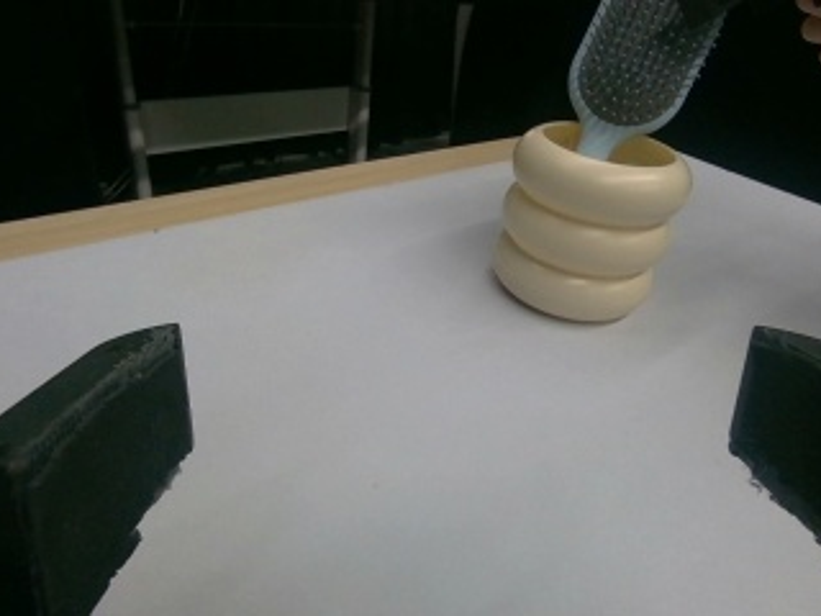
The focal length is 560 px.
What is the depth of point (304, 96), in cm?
180.3
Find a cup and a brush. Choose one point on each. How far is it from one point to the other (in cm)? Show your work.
Cup: at (591, 232), depth ≈ 30.8 cm
Brush: at (640, 62), depth ≈ 31.7 cm
Offset across the image ≈ 10.3 cm
Depth offset = 31.7 - 30.8 = 0.9 cm
Distance = sqrt(offset across the image^2 + depth offset^2) = sqrt(10.3^2 + 0.9^2) = 10.3 cm
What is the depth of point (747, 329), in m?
0.365
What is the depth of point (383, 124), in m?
2.236
